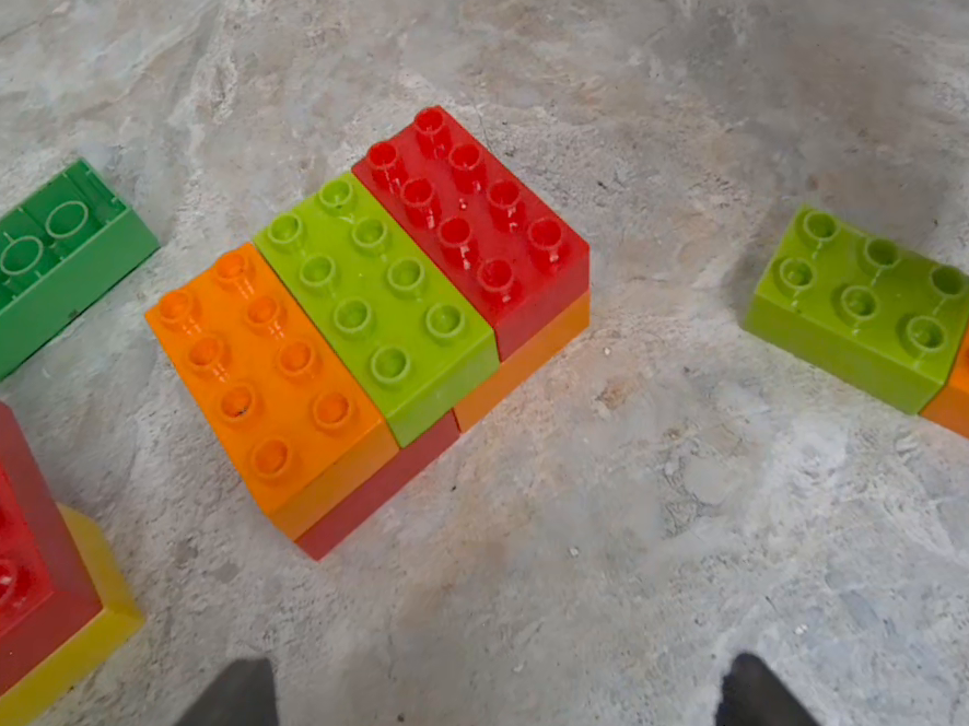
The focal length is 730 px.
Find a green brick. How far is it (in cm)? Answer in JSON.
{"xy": [857, 303], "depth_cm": 18.4}
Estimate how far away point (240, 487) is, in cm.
19.7
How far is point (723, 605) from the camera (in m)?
0.169
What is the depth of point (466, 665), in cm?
16.9
